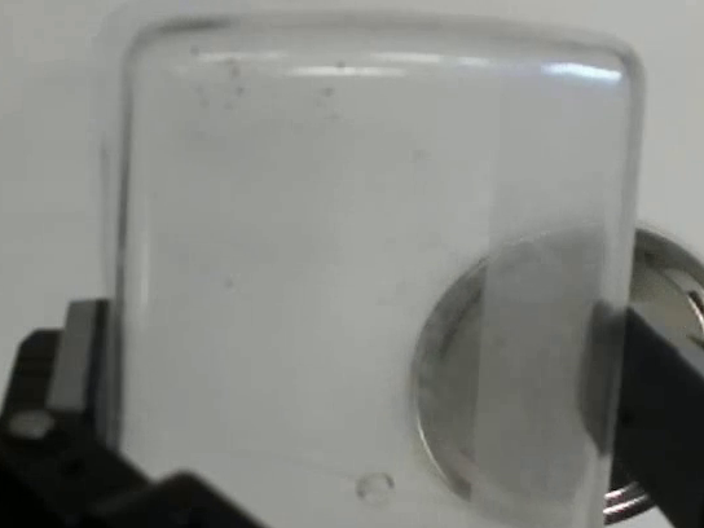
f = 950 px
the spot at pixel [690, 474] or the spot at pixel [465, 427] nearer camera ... the spot at pixel [690, 474]
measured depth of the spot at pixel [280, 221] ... 191 mm
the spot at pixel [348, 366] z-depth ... 194 mm
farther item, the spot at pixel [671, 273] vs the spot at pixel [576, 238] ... the spot at pixel [671, 273]
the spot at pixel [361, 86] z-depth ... 193 mm
